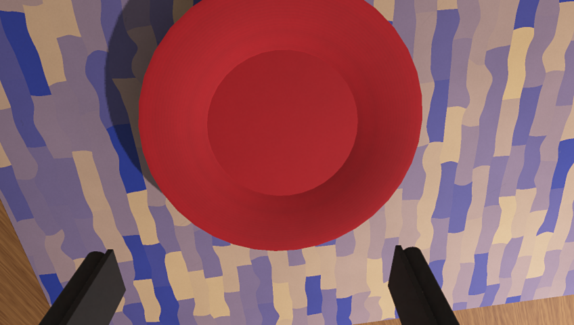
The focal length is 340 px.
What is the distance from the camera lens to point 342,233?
0.239m

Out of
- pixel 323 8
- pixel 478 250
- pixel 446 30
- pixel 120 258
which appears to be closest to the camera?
pixel 323 8

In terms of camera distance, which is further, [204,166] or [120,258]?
[120,258]

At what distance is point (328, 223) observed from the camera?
0.238 meters

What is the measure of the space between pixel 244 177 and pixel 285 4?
11.0 centimetres

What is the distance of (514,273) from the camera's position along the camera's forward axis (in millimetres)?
293

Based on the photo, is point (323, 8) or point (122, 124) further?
point (122, 124)

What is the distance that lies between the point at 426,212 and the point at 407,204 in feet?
0.058

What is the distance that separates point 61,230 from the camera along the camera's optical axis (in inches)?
9.28

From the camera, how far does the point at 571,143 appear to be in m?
0.248

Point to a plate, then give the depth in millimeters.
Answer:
[280,118], 216 millimeters

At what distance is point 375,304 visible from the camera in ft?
0.955

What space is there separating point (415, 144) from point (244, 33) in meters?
0.126

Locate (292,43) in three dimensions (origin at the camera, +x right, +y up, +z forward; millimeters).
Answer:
(3, 69, 197)

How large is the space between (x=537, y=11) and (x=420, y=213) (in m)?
0.151

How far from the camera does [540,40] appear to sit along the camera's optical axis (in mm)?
217

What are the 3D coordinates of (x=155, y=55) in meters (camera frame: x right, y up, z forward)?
(-0.071, 0.058, 0.183)

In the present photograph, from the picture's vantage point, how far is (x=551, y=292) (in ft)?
1.005
